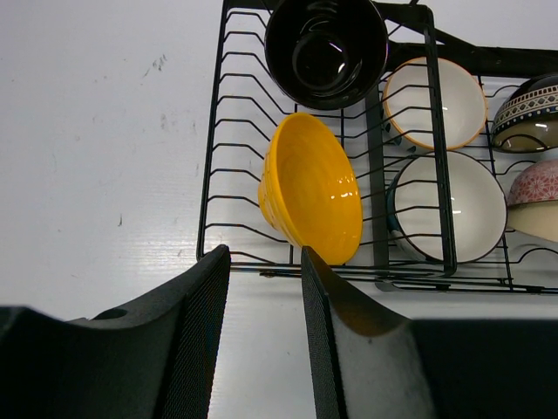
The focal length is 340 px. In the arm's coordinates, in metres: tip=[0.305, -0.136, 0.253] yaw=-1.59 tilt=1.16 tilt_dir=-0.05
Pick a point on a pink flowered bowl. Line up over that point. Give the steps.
Pink flowered bowl: at (535, 185)
Where the gripper would land: (258, 286)
Offset right in the picture ≈ 0.263 m
Offset up in the picture ≈ 0.092 m
Picture right, in the arm's axes = (cos(yaw), sin(yaw)) = (cos(-1.59), sin(-1.59)) = (-0.019, -1.000)
Picture up, in the arm's axes = (-sin(yaw), cos(yaw)) = (1.000, -0.019)
Move = offset right × picture right + offset up × picture up = 0.263 × (-0.019, -1.000) + 0.092 × (1.000, -0.019) = (0.087, -0.265) m
Target = tip + move = (0.305, -0.136) + (0.087, -0.265) = (0.392, -0.401) m
Length of the move = √(0.087² + (-0.265)²) = 0.279 m
Lined up already (within 0.02 m)? 0.279 ≥ 0.02, so no
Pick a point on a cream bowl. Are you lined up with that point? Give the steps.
Cream bowl: at (464, 102)
Where the gripper would land: (258, 286)
Offset right in the picture ≈ 0.218 m
Offset up in the picture ≈ 0.194 m
Picture right, in the arm's axes = (cos(yaw), sin(yaw)) = (cos(-1.59), sin(-1.59)) = (-0.019, -1.000)
Picture up, in the arm's axes = (-sin(yaw), cos(yaw)) = (1.000, -0.019)
Move = offset right × picture right + offset up × picture up = 0.218 × (-0.019, -1.000) + 0.194 × (1.000, -0.019) = (0.190, -0.222) m
Target = tip + move = (0.305, -0.136) + (0.190, -0.222) = (0.495, -0.358) m
Length of the move = √(0.190² + (-0.222)²) = 0.292 m
Lined up (within 0.02 m)? 0.292 ≥ 0.02, so no
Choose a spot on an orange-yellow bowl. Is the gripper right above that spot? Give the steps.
Orange-yellow bowl: at (309, 196)
Where the gripper would land: (258, 286)
Offset right in the picture ≈ 0.041 m
Offset up in the picture ≈ 0.071 m
Picture right, in the arm's axes = (cos(yaw), sin(yaw)) = (cos(-1.59), sin(-1.59)) = (-0.019, -1.000)
Picture up, in the arm's axes = (-sin(yaw), cos(yaw)) = (1.000, -0.019)
Move = offset right × picture right + offset up × picture up = 0.041 × (-0.019, -1.000) + 0.071 × (1.000, -0.019) = (0.070, -0.042) m
Target = tip + move = (0.305, -0.136) + (0.070, -0.042) = (0.375, -0.178) m
Length of the move = √(0.070² + (-0.042)²) = 0.082 m
Lined up (within 0.02 m)? 0.082 ≥ 0.02, so no
